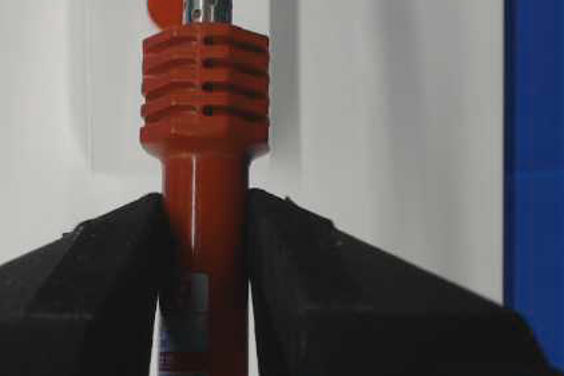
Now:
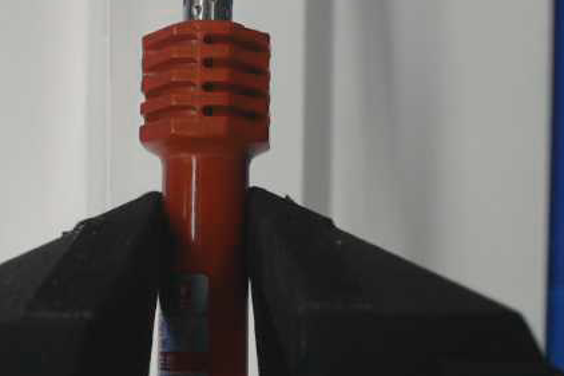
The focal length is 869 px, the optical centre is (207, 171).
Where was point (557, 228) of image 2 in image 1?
[519, 118]
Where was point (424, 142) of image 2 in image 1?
[389, 35]
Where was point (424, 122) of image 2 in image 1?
[389, 16]
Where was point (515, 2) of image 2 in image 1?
out of view
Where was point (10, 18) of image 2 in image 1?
out of view
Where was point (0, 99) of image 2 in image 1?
out of view
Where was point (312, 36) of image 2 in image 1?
out of view
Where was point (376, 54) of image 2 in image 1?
out of view
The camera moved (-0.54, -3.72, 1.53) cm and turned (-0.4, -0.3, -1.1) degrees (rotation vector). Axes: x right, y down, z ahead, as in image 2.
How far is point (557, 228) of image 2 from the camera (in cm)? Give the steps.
Same point in image 1: (519, 118)
Lens distortion: small
Corrected for the turn = (519, 118) rotated by (0.4, 0.3, 1.1) degrees = (525, 118)
Shift in y = 118 - 228 = -110 px
Pixels from centre = 118 - 171 = -53 px
Depth = (focal length * move down - pixels from centre * move ahead) / shift = (869 * (-3.72) - (-53) * 1.53) / (-110) = (-3232.68 - (-81.09)) / (-110) = -3151.59 / (-110) = 28.7 cm
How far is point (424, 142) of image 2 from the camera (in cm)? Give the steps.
Same point in image 1: (389, 35)
Lens distortion: small
Corrected for the turn = (389, 35) rotated by (0.4, 0.3, 1.1) degrees = (397, 32)
Shift in y = 32 - 142 = -110 px
Pixels from centre = 32 - 171 = -139 px
Depth = (focal length * move down - pixels from centre * move ahead) / shift = (869 * (-3.72) - (-139) * 1.53) / (-110) = (-3232.68 - (-212.67)) / (-110) = -3020.01 / (-110) = 27.5 cm
